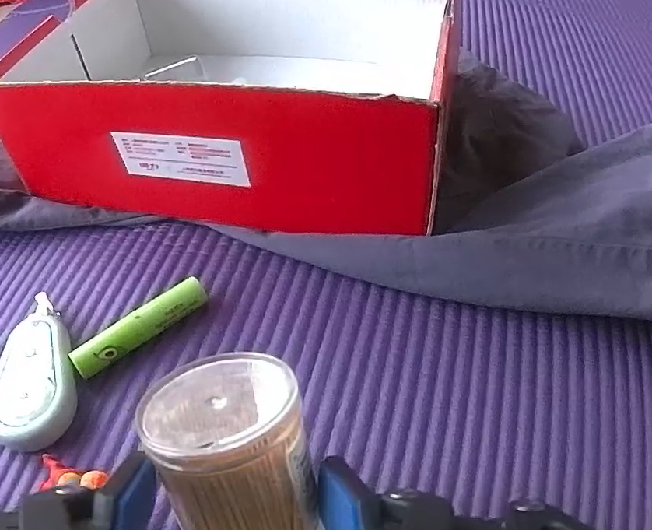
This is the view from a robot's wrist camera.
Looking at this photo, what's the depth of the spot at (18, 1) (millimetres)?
Close to 843 millimetres.
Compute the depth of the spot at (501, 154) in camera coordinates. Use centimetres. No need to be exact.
About 37 centimetres.
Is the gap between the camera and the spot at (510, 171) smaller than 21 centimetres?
no
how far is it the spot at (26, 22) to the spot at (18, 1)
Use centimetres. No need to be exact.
Around 20 centimetres.
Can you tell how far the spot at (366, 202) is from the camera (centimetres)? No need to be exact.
The spot at (366, 202) sits about 30 centimetres away.
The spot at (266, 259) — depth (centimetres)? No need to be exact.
That's 34 centimetres.
